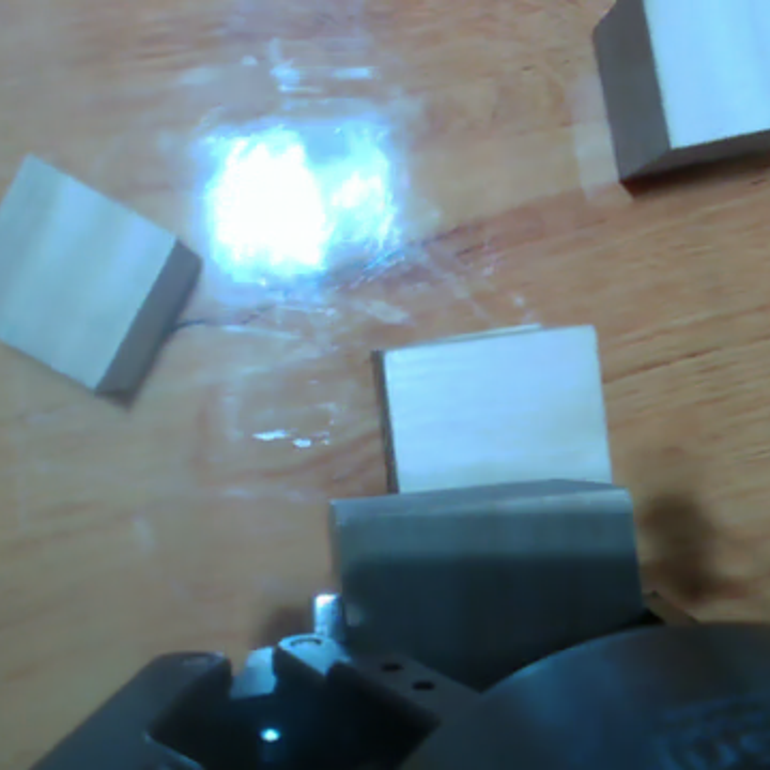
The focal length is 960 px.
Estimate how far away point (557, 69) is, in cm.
38.7
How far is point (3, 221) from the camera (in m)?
0.333
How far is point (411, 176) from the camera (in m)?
0.389
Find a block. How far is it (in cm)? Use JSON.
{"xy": [78, 285], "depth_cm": 33.3}
